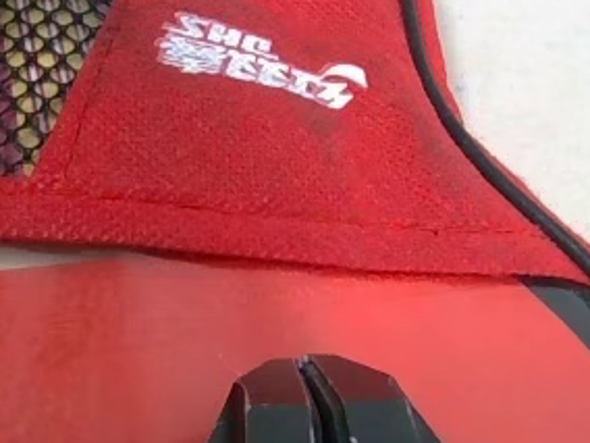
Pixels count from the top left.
Q1. Camera distance of the surface at (406, 134)? Measure in cm. Roughly is fine. Answer in JSON.
A1. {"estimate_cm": 14}

Q2. The surface at (374, 300) is how far from the camera? Measure in cm. Roughly is fine. Answer in JSON.
A2. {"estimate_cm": 12}

Q3. How far into the scene is the surface at (520, 75), counting from the camera? Measure in cm. Roughly is fine. Answer in JSON.
A3. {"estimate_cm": 19}

Q4. Distance of the surface at (235, 17) relative to the surface at (406, 134)? Measure in cm. Roughly is fine. Answer in JSON.
A4. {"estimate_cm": 4}

Q5. Please give distance of the surface at (518, 404) from the surface at (520, 75). Measure in cm. Roughly is fine. Answer in JSON.
A5. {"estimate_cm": 10}

Q6. what depth is the surface at (453, 360) at
Measure in cm. Roughly is fine. Answer in JSON.
A6. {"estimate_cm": 12}

